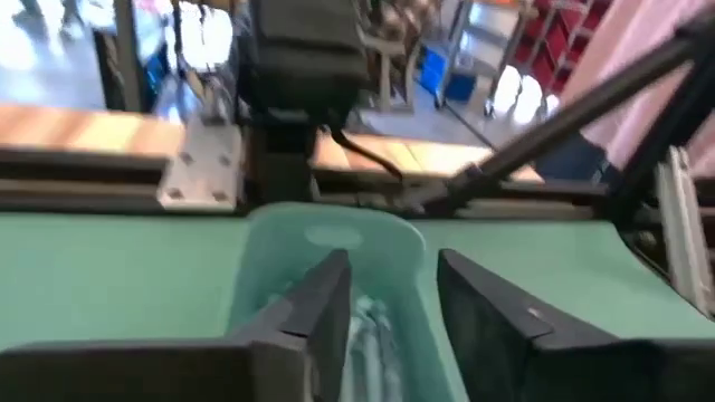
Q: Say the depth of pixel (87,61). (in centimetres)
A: Around 223.3 centimetres.
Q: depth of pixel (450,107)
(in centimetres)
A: It's roughly 285.1 centimetres from the lens.
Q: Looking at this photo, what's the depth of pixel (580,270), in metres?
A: 0.348 metres.
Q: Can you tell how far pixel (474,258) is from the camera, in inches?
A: Maybe 12.2 inches.
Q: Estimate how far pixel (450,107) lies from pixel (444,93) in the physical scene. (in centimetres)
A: Roughly 16.1 centimetres in a straight line.
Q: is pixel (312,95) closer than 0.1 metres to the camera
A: No
